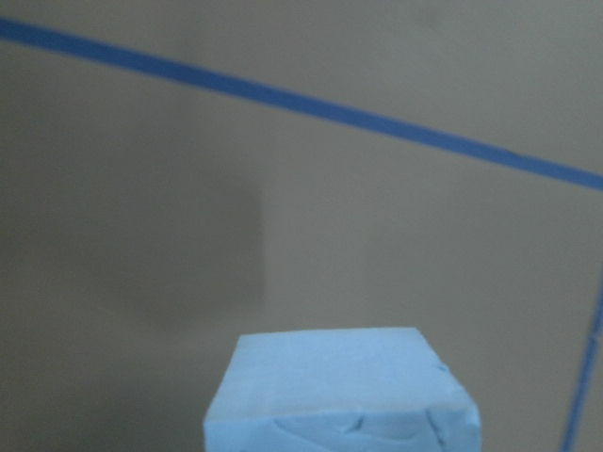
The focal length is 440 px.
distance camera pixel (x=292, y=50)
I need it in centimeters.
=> About 21.6 cm
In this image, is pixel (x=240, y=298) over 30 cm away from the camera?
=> No
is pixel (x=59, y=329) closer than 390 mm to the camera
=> Yes
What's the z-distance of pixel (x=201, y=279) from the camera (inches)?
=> About 8.3 in
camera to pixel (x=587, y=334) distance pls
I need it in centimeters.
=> About 29.0 cm
